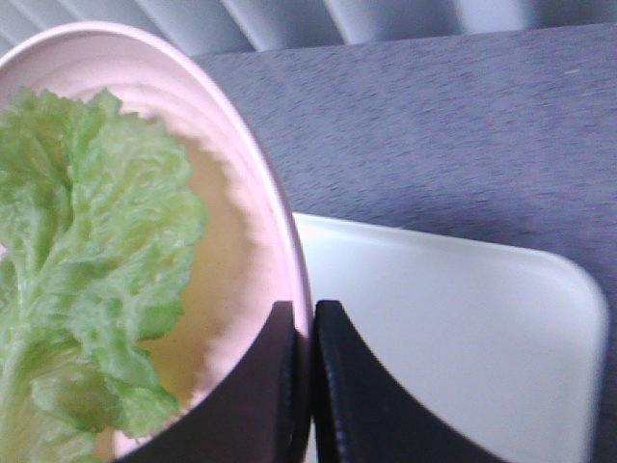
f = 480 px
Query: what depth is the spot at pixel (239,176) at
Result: about 14.9 cm
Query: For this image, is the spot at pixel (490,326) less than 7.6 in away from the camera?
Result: no
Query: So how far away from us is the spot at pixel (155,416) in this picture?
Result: about 14.3 cm
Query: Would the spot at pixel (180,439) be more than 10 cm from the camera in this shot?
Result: no
